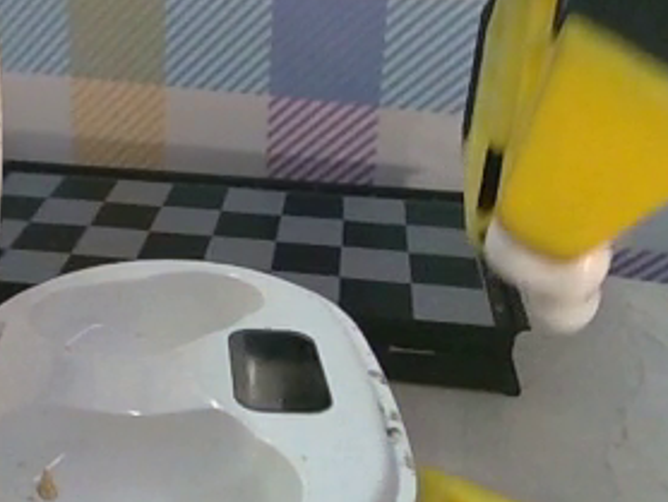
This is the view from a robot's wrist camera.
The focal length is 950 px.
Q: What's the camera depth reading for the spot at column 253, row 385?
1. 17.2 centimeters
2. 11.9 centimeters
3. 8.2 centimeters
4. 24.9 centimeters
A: 3.
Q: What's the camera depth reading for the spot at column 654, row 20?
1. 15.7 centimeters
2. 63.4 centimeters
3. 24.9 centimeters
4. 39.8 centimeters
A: 1.
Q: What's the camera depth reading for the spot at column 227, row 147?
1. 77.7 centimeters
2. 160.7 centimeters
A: 1.
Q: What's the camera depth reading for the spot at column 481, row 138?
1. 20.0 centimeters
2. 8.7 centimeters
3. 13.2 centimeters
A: 1.
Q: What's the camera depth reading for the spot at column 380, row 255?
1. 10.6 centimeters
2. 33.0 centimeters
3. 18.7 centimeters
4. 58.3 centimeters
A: 4.
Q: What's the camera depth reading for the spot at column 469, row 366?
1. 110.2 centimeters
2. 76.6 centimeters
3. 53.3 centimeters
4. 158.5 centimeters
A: 3.
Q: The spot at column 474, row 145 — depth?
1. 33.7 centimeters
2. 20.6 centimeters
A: 2.
